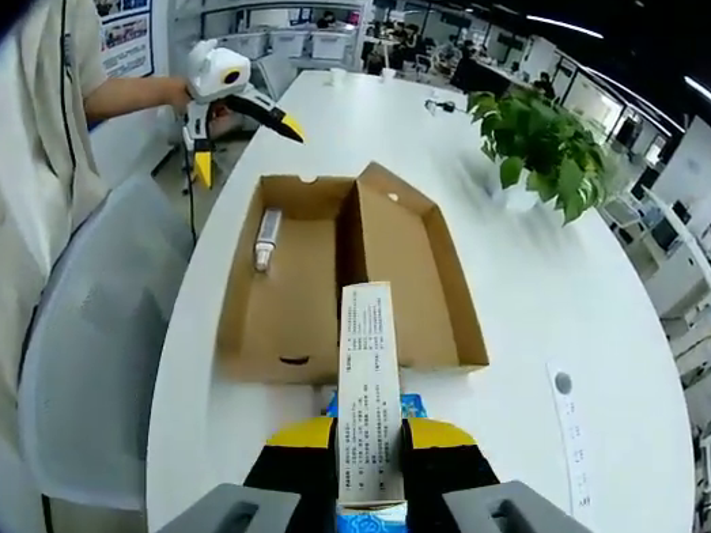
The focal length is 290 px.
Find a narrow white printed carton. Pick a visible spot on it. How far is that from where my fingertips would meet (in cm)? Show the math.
Where the fingertips would meet: at (395, 409), depth ≈ 12.8 cm
Narrow white printed carton: at (370, 380), depth ≈ 12.3 cm
Forward = object depth − fingertip depth = 12.3 − 12.8 = -0.5 cm
Right of the fingertips ≈ -1.2 cm
Down from the fingertips ≈ -1.7 cm
Total distance = √(forward² + right² + down²) = √((-0.5)² + (-1.2)² + (-1.7)²) = 2.1 cm
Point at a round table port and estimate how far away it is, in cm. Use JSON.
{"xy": [562, 381], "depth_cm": 37.5}
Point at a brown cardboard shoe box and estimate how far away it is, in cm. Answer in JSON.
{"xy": [295, 291], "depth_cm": 38.7}
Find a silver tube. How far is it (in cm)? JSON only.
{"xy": [265, 237], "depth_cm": 39.8}
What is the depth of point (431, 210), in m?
0.490
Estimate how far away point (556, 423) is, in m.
0.332
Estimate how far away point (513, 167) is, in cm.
46.6
